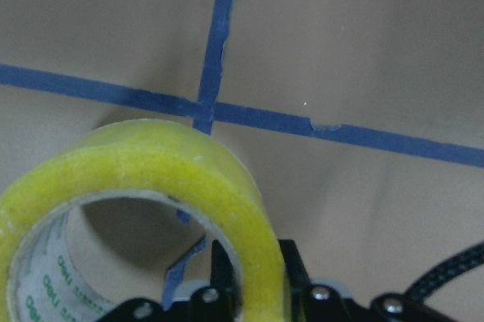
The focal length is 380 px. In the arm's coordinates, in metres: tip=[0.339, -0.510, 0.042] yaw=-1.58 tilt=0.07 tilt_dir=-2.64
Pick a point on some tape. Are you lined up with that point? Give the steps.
Tape: pixel (22, 276)
Going straight down, the gripper lands at: (253, 264)
Error right in the image ~ -0.085 m
Error up in the image ~ 0.011 m, after correcting for the viewing angle (in raw pixels, the point is below the landing spot)
Image right, in the arm's axes = (cos(yaw), sin(yaw)) = (cos(-1.58), sin(-1.58)) = (-0.009, -1.000)
Image up, in the arm's axes = (-sin(yaw), cos(yaw)) = (1.000, -0.009)
Move = error right * image right + error up * image up = -0.085 * (-0.009, -1.000) + 0.011 * (1.000, -0.009) = (0.012, 0.085) m
Goal = tip + move = (0.339, -0.510) + (0.012, 0.085) = (0.351, -0.425) m
Length of the move = sqrt(0.012**2 + 0.085**2) = 0.086 m
Lined up (within 0.02 m)? 0.086 >= 0.02, so no
